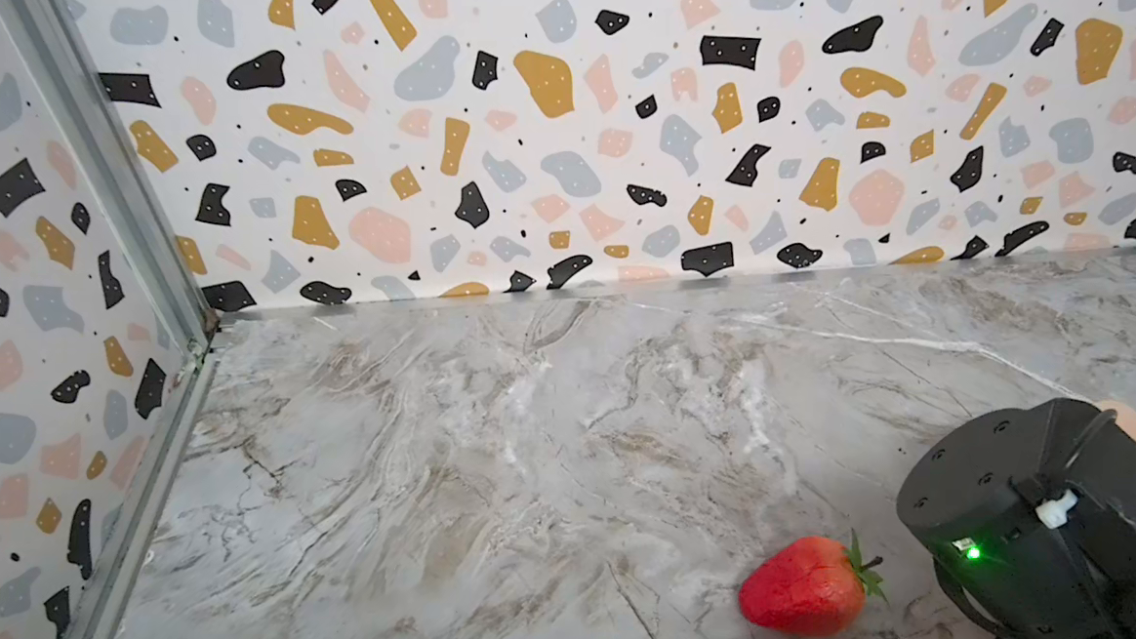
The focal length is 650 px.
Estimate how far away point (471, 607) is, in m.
0.433
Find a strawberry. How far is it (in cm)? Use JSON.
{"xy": [804, 594], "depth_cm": 39.4}
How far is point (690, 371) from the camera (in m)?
0.583
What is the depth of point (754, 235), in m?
0.685
